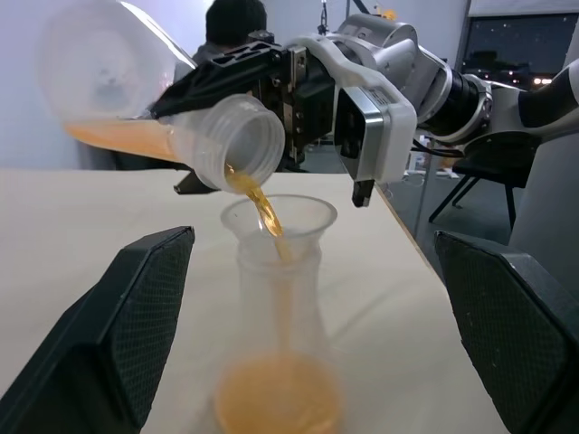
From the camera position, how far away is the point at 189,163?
6.98 inches

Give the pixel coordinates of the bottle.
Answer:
[279, 363]

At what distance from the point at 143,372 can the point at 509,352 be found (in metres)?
0.072

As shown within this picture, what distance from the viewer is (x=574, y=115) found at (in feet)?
0.931

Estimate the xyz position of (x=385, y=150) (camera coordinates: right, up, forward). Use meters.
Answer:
(0.043, 0.031, 0.160)

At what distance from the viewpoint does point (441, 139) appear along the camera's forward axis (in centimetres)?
32.7

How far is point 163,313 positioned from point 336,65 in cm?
14.9

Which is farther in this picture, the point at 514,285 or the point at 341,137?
the point at 341,137

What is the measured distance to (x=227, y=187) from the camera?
0.582 feet

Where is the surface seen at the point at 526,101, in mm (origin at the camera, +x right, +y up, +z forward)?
(210, 104, 310)

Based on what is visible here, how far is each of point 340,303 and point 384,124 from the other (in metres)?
0.224

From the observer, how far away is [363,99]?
0.534 feet

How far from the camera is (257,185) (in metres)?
0.186

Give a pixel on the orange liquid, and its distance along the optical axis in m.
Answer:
(258, 193), 0.190 m

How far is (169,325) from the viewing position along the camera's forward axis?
8.2 centimetres

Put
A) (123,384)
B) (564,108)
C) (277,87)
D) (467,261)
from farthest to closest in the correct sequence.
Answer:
1. (564,108)
2. (277,87)
3. (467,261)
4. (123,384)

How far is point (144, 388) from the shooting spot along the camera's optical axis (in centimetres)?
6.8

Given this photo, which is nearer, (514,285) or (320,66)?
(514,285)

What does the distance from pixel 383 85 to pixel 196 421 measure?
0.227 metres

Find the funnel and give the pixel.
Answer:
[281, 215]
